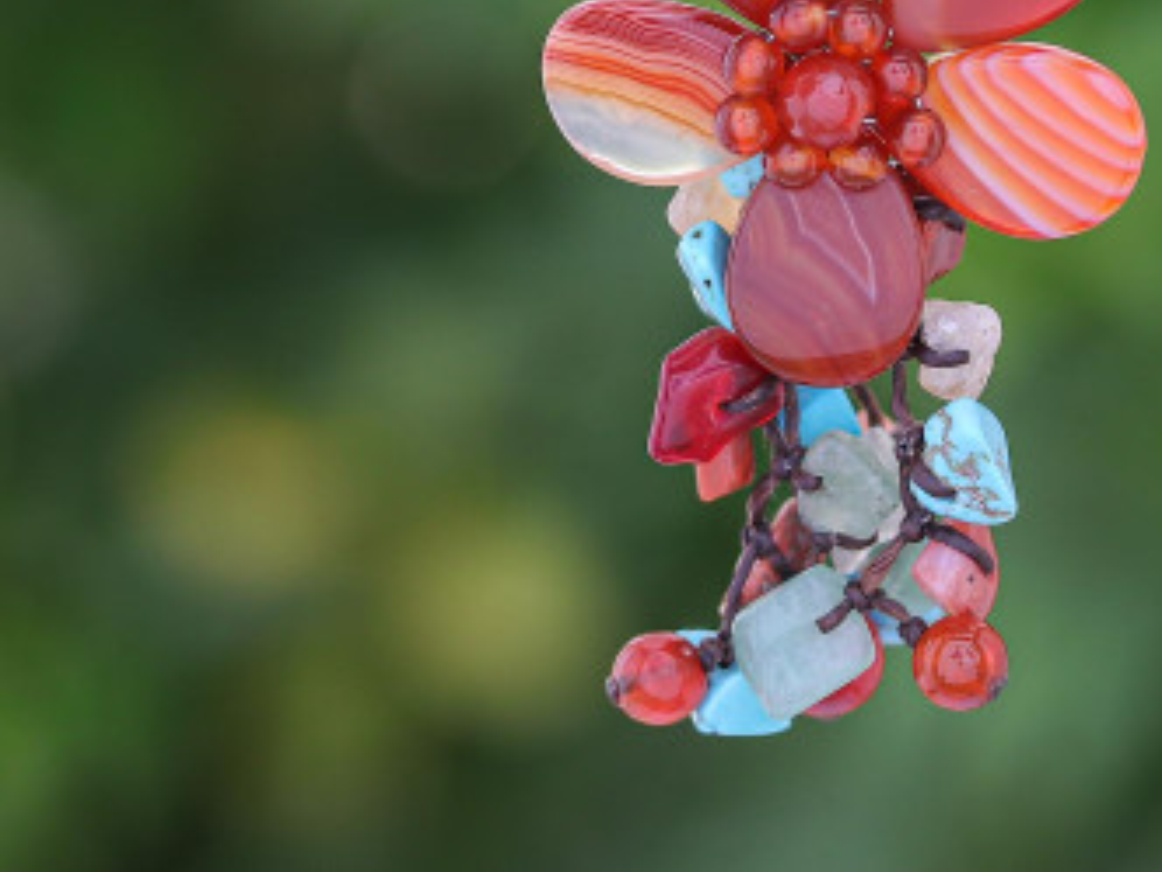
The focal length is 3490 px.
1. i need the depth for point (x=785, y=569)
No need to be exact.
roughly 32 cm
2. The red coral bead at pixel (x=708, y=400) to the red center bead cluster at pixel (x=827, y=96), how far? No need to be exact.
roughly 3 cm
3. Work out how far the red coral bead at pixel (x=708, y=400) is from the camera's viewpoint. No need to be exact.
roughly 32 cm
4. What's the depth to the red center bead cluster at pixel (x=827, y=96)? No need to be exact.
roughly 31 cm
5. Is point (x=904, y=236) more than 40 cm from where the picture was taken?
no
